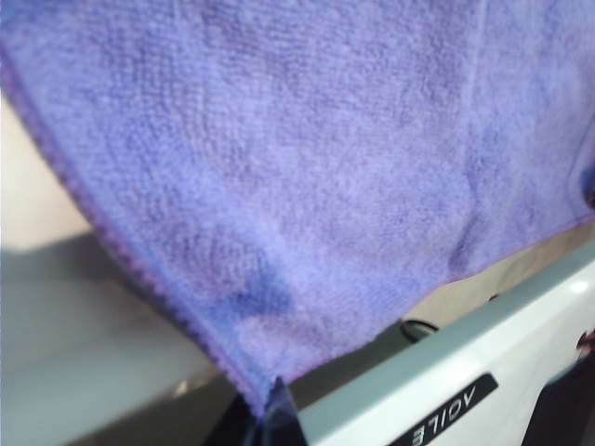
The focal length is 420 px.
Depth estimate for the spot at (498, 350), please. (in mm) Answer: Approximately 284 mm
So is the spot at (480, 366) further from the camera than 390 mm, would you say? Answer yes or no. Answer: No
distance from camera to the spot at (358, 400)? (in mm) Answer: Approximately 219 mm
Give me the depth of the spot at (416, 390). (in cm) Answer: Approximately 23.6 cm
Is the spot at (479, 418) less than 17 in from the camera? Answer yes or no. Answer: Yes
